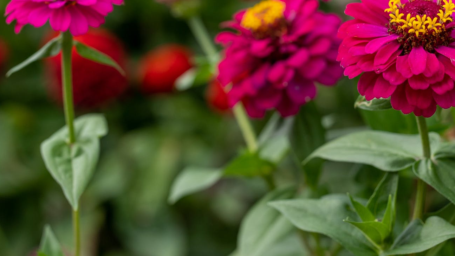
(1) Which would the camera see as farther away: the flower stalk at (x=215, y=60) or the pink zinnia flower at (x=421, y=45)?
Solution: the flower stalk
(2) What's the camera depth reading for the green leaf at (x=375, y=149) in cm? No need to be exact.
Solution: 39 cm
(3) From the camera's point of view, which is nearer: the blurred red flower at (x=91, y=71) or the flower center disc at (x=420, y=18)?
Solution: the flower center disc
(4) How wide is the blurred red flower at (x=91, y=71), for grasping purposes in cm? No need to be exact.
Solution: 6 cm
